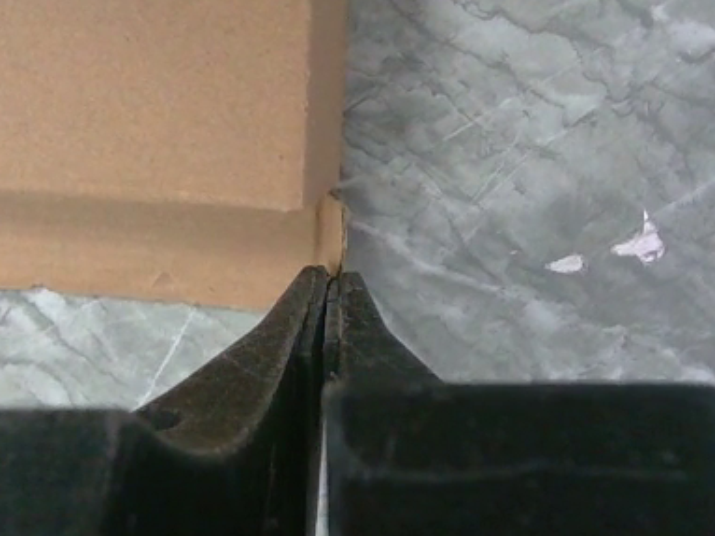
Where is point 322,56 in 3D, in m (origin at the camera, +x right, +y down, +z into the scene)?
(-0.007, -0.039, 0.133)

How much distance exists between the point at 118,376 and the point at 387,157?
0.283 ft

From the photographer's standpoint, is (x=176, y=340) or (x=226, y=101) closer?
(x=226, y=101)

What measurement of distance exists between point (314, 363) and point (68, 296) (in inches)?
4.04

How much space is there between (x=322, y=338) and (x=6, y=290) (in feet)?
0.357

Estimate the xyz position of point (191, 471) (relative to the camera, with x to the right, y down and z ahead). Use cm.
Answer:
(-1.0, 1.2, 4.6)

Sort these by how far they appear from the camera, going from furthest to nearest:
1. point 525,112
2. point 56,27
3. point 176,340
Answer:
point 176,340 > point 525,112 > point 56,27

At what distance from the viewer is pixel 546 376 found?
0.167 m

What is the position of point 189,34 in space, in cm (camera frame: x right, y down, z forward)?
(-3.0, -4.1, 12.6)

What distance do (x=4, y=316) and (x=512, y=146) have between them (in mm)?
130

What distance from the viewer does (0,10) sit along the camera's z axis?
0.129m

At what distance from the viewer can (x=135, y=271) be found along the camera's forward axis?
170 mm

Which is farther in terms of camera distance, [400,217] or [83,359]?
[83,359]

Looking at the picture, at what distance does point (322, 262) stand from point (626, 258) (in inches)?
2.58

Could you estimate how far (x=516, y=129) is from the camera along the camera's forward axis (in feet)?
0.502

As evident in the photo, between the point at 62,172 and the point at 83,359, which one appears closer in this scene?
the point at 62,172

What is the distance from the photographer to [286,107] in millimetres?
128

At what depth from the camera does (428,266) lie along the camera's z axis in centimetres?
16.4

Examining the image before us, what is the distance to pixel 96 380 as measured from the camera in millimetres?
185

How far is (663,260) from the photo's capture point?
0.513 feet

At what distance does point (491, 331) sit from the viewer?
0.166m

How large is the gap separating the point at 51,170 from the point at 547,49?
3.97 inches

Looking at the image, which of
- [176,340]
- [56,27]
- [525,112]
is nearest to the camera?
[56,27]
